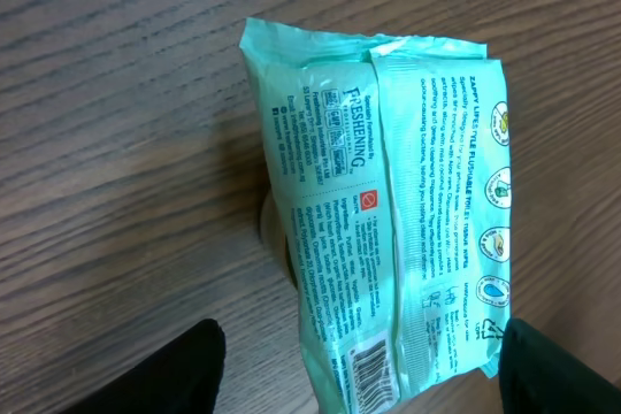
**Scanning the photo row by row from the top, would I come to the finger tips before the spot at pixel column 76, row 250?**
nope

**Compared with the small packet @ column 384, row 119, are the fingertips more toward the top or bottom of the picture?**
bottom

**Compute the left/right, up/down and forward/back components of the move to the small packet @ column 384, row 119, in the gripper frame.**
right 1 cm, then up 5 cm, then forward 3 cm

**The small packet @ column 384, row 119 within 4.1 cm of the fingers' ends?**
nope

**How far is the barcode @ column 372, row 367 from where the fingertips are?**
3 cm

